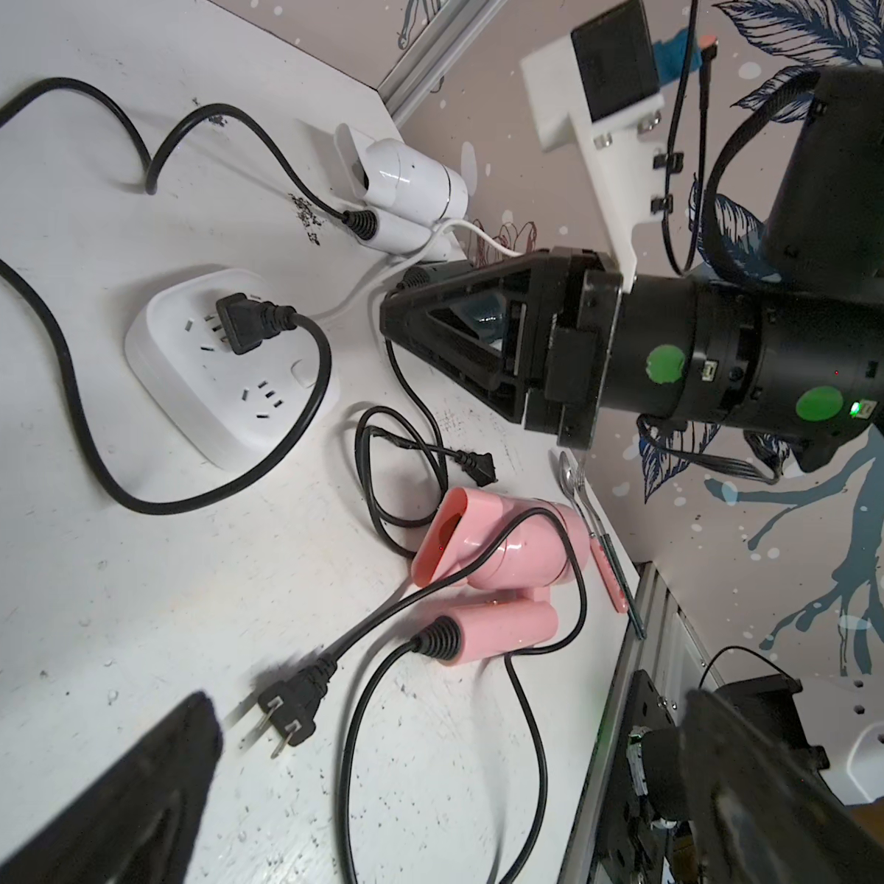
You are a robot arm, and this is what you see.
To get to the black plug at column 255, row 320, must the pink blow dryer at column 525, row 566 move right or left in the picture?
Left.
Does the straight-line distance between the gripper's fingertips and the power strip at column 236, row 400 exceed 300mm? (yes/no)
No.
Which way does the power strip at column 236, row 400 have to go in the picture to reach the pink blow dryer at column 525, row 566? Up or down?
Down.
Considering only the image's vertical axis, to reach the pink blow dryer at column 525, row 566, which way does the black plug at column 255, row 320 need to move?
Down.
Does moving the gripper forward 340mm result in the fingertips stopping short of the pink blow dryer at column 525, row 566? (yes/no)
No.
